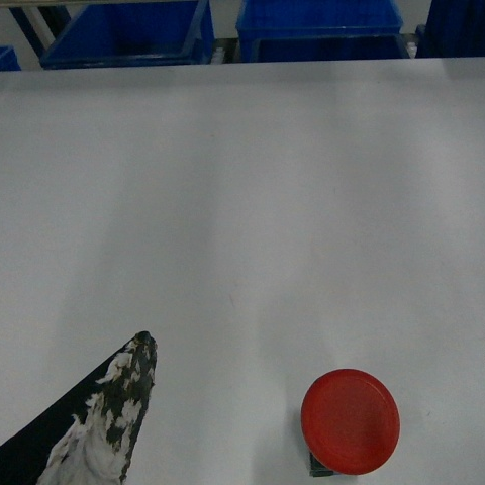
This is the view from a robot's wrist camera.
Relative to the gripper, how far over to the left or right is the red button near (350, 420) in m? For the red button near (350, 420): 0.015 metres to the right.
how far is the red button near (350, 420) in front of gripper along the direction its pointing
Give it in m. 0.028 metres.
